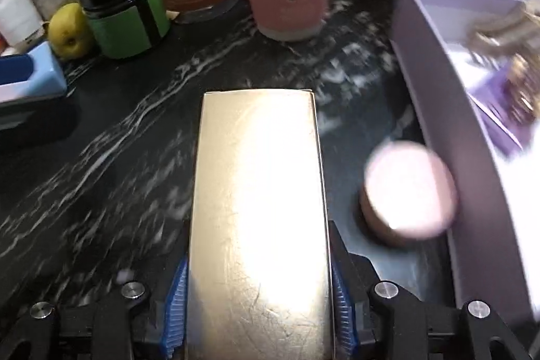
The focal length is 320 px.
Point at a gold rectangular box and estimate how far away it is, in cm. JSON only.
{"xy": [259, 254], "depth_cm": 9.3}
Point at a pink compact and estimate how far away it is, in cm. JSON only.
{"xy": [409, 192], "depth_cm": 14.2}
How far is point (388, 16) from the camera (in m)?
0.265
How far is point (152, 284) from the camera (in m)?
0.081
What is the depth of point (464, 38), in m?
0.224
